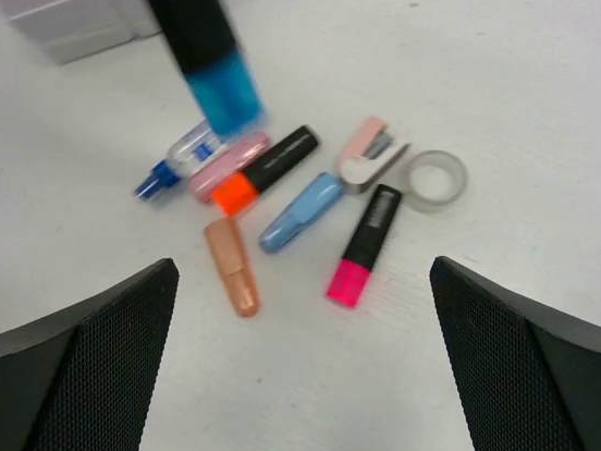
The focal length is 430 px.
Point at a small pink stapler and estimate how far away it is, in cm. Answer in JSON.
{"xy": [372, 150], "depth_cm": 35.8}
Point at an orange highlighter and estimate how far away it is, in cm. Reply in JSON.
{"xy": [242, 189], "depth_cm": 36.8}
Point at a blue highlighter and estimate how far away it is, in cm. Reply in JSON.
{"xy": [322, 194], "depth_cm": 35.9}
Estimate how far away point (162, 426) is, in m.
0.335
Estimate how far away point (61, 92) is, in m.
0.433
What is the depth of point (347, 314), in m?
0.345
